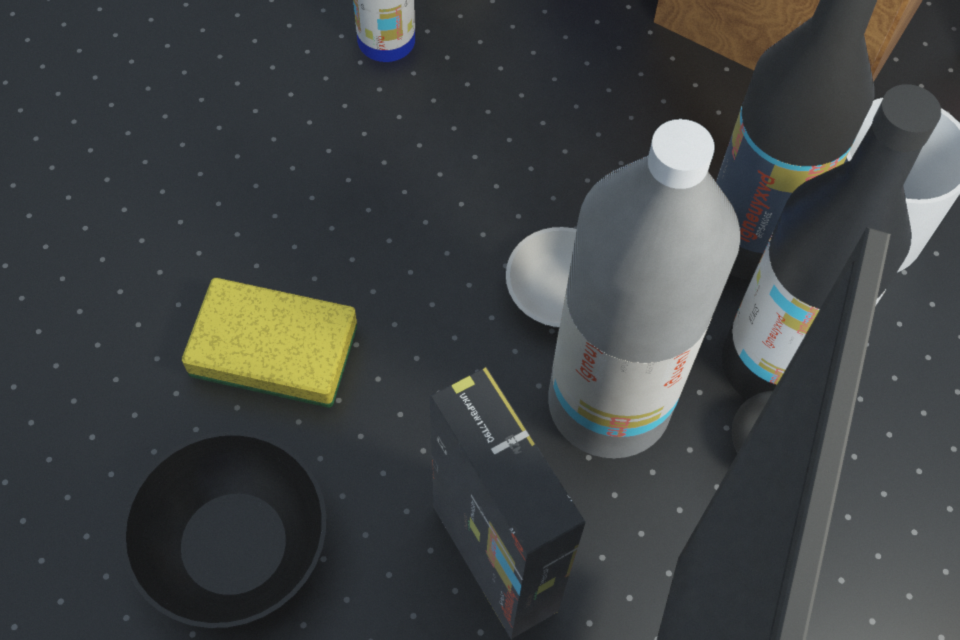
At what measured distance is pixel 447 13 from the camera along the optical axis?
1038 mm

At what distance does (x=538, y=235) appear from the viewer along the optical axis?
916mm

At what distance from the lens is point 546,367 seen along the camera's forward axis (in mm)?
890

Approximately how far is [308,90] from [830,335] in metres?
0.67

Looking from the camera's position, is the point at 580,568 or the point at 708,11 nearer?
the point at 580,568

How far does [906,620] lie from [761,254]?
0.880 feet

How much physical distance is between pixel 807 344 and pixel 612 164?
0.53 metres

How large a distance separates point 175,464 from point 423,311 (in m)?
0.21

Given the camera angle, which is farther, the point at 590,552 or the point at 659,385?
the point at 590,552

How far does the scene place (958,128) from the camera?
2.852 ft

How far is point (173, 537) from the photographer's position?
819 mm

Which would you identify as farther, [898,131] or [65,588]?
[65,588]

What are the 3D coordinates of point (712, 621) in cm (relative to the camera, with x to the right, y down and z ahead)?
(9.2, 12.0, 49.2)

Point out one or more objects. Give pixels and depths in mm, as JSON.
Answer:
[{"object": "bottle", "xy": [641, 293], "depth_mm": 652}]

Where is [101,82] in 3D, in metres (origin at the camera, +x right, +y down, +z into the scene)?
(-0.305, -0.191, 0.997)

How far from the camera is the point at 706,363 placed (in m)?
0.89

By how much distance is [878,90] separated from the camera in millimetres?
1010

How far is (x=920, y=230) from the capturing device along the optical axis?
0.88 meters
